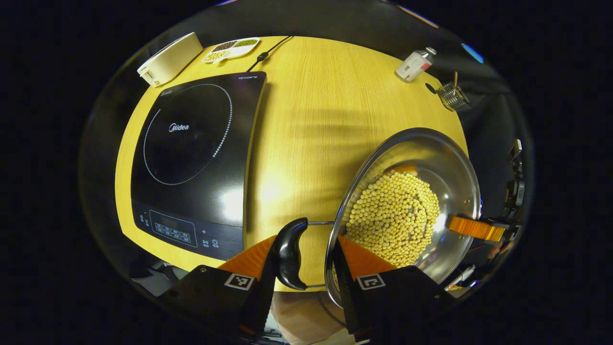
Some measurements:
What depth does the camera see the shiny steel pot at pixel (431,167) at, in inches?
6.7
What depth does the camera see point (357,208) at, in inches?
6.8
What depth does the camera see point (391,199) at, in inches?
6.8
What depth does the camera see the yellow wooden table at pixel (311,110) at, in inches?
7.5
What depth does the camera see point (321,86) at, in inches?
7.7
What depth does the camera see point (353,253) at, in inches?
3.8
